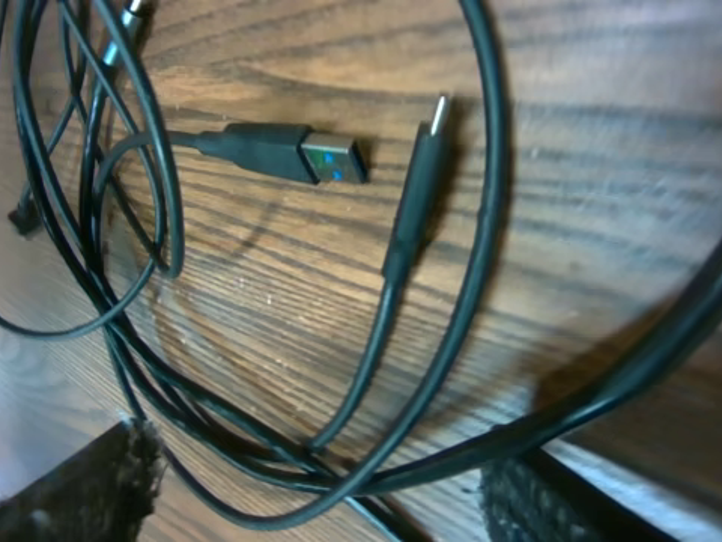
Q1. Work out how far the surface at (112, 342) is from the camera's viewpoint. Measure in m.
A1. 0.198 m

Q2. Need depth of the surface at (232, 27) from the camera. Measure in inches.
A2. 5.3 in

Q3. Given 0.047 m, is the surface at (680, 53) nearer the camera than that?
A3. no

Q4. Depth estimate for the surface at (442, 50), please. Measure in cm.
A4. 10.1 cm

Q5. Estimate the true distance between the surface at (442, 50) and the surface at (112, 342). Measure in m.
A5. 0.173 m

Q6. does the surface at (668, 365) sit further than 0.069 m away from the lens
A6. yes

